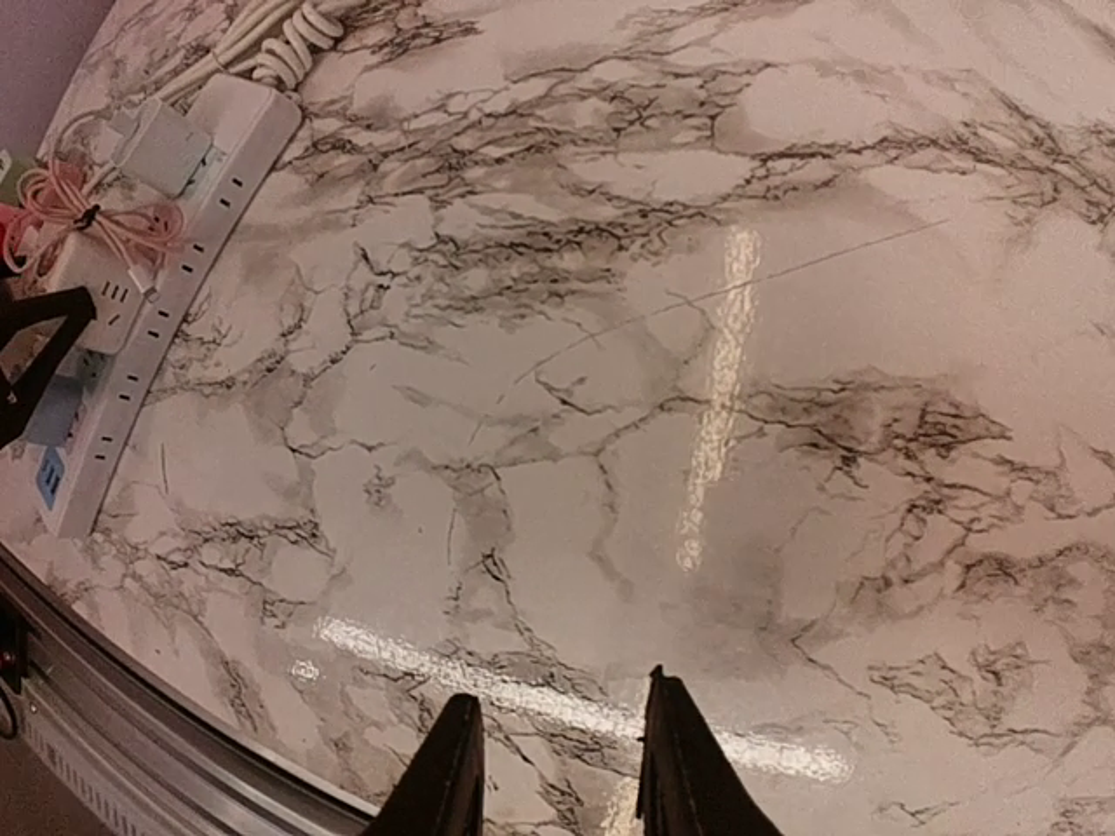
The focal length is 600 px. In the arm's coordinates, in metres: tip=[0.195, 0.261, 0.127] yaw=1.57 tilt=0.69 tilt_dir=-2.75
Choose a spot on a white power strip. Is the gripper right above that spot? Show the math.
White power strip: at (250, 121)
Going straight down, the gripper lands at: (648, 612)
Gap right in the image ≈ -0.196 m
Gap up in the image ≈ 0.244 m
Image right, in the arm's axes = (cos(yaw), sin(yaw)) = (cos(1.57), sin(1.57)) = (0.001, 1.000)
Image up, in the arm's axes = (-sin(yaw), cos(yaw)) = (-1.000, 0.001)
Move = gap right × image right + gap up × image up = -0.196 × (0.001, 1.000) + 0.244 × (-1.000, 0.001) = (-0.244, -0.196) m
Target = tip + move = (0.195, 0.261) + (-0.244, -0.196) = (-0.049, 0.065) m
Distance to move = √((-0.244)² + (-0.196)²) = 0.313 m
Lined up (within 0.02 m)? 0.313 ≥ 0.02, so no
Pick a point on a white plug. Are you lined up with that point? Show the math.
White plug: at (161, 148)
Going straight down, the gripper lands at: (648, 612)
Gap right in the image ≈ -0.231 m
Gap up in the image ≈ 0.221 m
Image right, in the arm's axes = (cos(yaw), sin(yaw)) = (cos(1.57), sin(1.57)) = (0.001, 1.000)
Image up, in the arm's axes = (-sin(yaw), cos(yaw)) = (-1.000, 0.001)
Move = gap right × image right + gap up × image up = -0.231 × (0.001, 1.000) + 0.221 × (-1.000, 0.001) = (-0.221, -0.231) m
Target = tip + move = (0.195, 0.261) + (-0.221, -0.231) = (-0.026, 0.030) m
Distance to move = √((-0.221)² + (-0.231)²) = 0.320 m
Lined up (within 0.02 m)? 0.320 ≥ 0.02, so no
